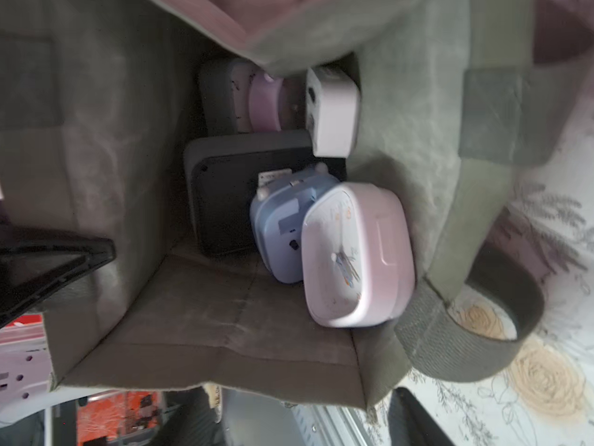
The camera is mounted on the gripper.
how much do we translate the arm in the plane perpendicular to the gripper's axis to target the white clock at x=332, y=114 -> right by 2.2 cm, then up by 5.5 cm
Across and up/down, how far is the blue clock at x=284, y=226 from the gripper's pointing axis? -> left by 1.5 cm, then down by 2.6 cm
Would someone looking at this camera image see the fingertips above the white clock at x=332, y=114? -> no
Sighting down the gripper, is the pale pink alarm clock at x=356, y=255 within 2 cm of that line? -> no
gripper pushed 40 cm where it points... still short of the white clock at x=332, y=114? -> no
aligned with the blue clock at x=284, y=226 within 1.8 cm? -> no
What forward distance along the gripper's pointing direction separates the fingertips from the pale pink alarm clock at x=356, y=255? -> approximately 10.1 cm
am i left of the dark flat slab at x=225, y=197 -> no
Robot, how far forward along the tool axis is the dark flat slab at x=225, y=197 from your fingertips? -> approximately 19.5 cm
